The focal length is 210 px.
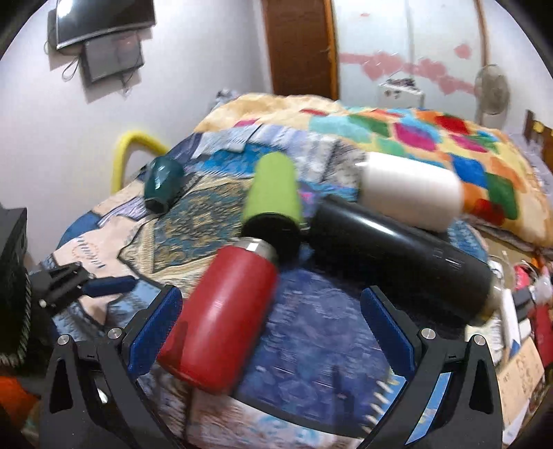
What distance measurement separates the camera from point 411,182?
19.7 cm

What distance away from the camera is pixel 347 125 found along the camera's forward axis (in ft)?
1.765

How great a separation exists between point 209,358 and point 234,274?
64mm

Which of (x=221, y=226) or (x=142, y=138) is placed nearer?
(x=221, y=226)

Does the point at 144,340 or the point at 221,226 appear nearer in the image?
the point at 144,340

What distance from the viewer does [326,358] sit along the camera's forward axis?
14.5cm

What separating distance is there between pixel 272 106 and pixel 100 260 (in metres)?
0.792

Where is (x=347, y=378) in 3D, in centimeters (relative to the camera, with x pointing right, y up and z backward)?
(6.1, -11.7, -12.9)

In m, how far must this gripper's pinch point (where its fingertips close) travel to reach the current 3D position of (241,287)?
0.028

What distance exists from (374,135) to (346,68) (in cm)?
158.4

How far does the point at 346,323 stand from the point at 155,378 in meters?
0.184

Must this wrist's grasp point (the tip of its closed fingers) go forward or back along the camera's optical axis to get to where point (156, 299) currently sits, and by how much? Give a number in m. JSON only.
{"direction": "back", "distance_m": 0.037}

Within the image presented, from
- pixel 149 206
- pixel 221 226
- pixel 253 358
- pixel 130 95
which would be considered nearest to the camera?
pixel 253 358

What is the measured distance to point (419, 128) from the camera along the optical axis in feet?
1.886

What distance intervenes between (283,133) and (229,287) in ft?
1.616

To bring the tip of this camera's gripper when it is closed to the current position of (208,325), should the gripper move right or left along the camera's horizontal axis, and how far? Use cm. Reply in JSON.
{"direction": "left", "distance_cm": 4.0}

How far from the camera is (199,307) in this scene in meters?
0.132

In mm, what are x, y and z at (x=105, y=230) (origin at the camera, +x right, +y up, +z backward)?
(-316, -2, -319)

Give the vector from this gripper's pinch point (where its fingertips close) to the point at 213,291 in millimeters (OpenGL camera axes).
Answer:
(-41, -7, -11)

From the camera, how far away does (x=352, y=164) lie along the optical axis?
0.482m

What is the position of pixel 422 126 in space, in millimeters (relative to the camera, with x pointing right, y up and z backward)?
(574, 390, -587)

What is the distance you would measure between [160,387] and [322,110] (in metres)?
0.829

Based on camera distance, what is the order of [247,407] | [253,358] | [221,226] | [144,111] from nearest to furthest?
[247,407], [253,358], [221,226], [144,111]

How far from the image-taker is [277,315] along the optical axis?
0.588 ft

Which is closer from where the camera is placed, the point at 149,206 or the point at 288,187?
the point at 288,187

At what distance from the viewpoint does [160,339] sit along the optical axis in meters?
0.081

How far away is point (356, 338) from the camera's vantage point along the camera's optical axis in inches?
6.09
